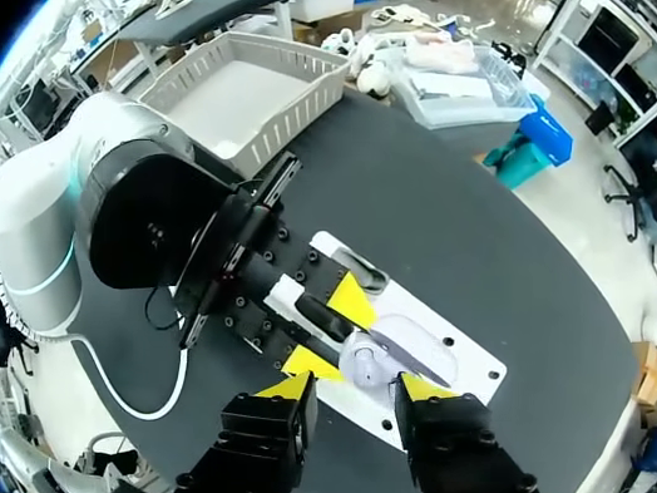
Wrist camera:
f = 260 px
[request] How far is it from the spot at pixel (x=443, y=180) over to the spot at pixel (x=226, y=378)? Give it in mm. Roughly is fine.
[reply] Approximately 392 mm.
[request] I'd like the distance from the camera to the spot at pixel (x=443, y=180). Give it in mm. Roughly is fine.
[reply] About 343 mm.
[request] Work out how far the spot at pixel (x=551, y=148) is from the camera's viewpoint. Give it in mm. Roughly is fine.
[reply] 812 mm.
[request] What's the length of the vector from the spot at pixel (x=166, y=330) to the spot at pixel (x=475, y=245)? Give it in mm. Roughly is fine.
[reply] roughly 436 mm
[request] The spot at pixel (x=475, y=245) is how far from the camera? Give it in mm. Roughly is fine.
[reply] Its depth is about 311 mm.
